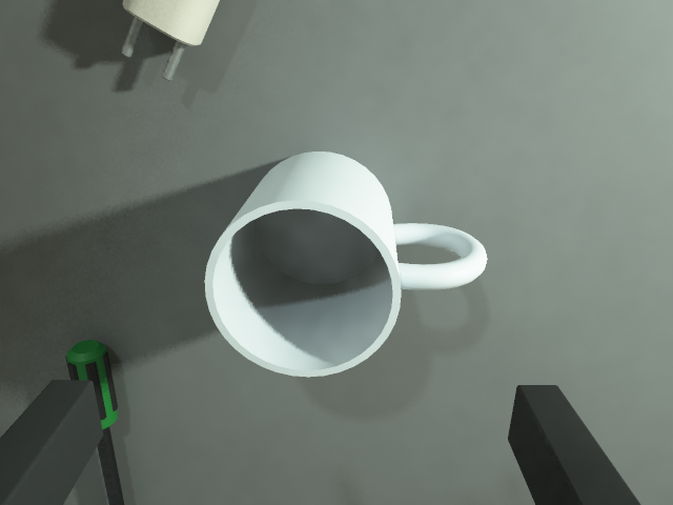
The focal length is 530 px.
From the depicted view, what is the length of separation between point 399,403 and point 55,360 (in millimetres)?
201

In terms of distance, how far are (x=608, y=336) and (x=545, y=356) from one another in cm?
3.4

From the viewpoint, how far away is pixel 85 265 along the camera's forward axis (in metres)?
0.281

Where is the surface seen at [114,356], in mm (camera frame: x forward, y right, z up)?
(302, -128, -59)

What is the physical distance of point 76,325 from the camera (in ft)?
0.970

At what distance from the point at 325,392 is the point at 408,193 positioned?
0.416ft

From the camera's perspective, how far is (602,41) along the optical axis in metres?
0.225

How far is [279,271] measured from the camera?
26.8 centimetres

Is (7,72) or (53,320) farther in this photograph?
(53,320)

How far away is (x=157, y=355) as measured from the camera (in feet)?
0.985

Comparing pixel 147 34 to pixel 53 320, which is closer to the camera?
pixel 147 34

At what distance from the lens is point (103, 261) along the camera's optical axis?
0.916 ft

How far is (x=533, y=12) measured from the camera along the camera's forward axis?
22.2 centimetres

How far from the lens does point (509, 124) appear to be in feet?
0.788

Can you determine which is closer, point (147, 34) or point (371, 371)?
point (147, 34)

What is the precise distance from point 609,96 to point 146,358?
272 millimetres

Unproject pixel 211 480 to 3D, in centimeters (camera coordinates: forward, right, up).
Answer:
(33.5, -7.9, -14.5)
